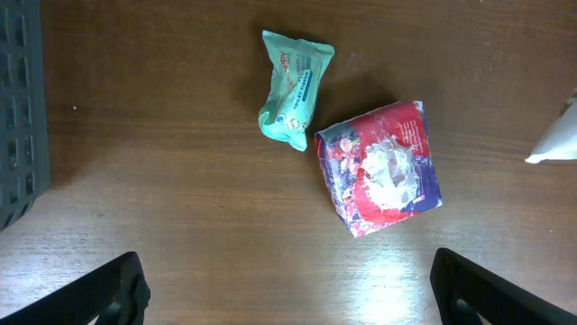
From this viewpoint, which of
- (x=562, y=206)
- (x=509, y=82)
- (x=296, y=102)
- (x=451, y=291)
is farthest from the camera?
(x=562, y=206)

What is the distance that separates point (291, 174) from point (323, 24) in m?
0.185

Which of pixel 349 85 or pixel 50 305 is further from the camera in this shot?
pixel 349 85

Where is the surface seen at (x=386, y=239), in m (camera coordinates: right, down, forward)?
(0.136, 0.107, 0.409)

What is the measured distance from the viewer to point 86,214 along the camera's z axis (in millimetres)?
351

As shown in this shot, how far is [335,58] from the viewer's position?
1.170ft

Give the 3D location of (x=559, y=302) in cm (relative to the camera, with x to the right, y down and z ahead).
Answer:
(43.8, 22.6, 47.1)

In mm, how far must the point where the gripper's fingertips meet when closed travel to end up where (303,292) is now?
345

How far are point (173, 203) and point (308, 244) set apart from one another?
18.3 centimetres

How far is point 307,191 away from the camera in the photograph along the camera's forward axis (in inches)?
15.03

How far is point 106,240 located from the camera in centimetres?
35.9

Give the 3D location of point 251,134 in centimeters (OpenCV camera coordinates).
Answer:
(-4.7, -3.6, 35.9)

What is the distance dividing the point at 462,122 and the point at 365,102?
141mm

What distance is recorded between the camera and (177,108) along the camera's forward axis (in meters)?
0.343

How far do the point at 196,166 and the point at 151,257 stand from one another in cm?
13.2

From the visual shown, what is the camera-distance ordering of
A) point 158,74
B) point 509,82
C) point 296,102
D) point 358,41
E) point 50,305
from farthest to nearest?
point 509,82, point 358,41, point 158,74, point 296,102, point 50,305

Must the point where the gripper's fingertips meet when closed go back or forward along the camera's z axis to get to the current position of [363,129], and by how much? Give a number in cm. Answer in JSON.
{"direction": "forward", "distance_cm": 22.4}

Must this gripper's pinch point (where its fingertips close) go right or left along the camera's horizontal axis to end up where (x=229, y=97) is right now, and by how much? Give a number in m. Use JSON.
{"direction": "left", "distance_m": 0.070}

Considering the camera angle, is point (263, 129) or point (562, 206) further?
point (562, 206)

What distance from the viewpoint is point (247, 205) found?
37.5cm

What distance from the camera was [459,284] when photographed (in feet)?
0.264

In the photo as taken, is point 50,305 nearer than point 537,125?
Yes

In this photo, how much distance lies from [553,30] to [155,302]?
638 mm

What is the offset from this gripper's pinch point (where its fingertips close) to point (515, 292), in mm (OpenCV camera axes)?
(52, -5, -30)

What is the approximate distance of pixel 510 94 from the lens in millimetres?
395

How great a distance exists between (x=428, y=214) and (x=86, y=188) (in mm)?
445

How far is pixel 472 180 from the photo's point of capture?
1.346 feet
